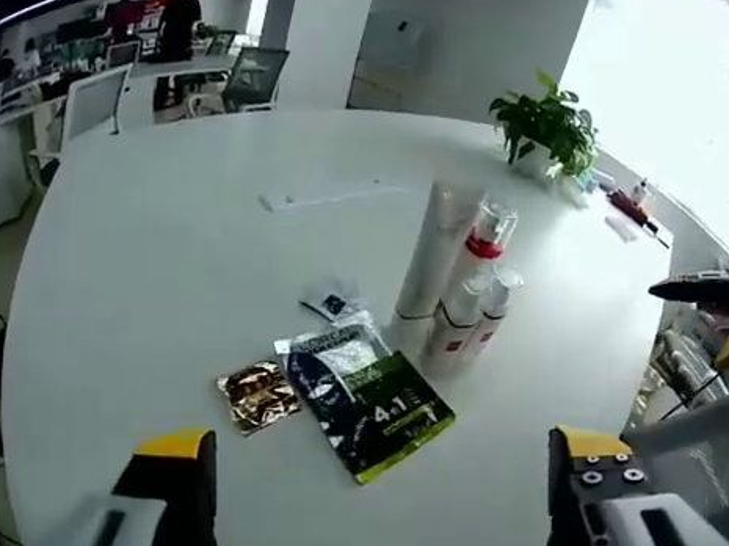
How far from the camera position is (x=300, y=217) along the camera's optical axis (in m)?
0.51

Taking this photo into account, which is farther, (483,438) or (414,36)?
(414,36)

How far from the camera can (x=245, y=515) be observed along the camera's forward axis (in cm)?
19.3

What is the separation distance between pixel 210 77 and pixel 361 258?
3.08 metres

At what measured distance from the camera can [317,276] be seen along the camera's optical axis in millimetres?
413

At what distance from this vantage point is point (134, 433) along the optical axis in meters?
0.21

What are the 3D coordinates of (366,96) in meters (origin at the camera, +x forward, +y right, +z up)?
(3.436, -0.008, 2.033)

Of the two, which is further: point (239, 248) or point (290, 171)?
point (290, 171)

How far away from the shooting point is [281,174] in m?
0.61

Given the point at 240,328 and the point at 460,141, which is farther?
the point at 460,141

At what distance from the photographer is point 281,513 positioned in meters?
0.20

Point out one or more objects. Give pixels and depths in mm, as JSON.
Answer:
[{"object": "gold sachet", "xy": [254, 393], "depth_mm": 278}, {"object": "potted plant", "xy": [552, 132], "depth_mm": 829}, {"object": "white round table", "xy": [160, 253], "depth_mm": 389}, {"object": "small sachet", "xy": [337, 302], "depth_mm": 384}, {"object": "red collar", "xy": [480, 247], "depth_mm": 299}, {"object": "tall white tube", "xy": [428, 247], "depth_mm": 286}]

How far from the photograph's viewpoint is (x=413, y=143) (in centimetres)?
93.5

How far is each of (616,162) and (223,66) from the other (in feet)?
9.40

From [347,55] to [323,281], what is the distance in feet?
9.64

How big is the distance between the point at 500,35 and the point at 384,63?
4.533ft

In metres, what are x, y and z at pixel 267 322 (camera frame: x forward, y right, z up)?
(0.344, -0.105, -0.052)

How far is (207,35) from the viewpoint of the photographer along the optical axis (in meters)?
3.11
